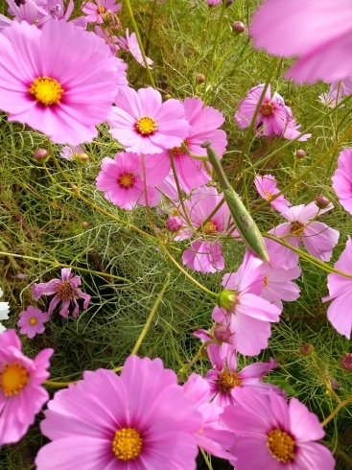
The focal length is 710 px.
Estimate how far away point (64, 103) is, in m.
0.41
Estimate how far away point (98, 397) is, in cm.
34.8
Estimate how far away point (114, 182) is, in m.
0.54
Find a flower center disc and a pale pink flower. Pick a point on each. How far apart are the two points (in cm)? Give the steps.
Flower center disc: at (46, 90), depth ≈ 41.0 cm
Pale pink flower: at (246, 308), depth ≈ 40.0 cm
Offset in the image plane ≈ 17.0 cm
Depth offset = 41.0 − 40.0 = 1.0 cm
Total distance = √(offset in the image plane² + depth offset²) = √(17.0² + 1.0²) = 17.0 cm
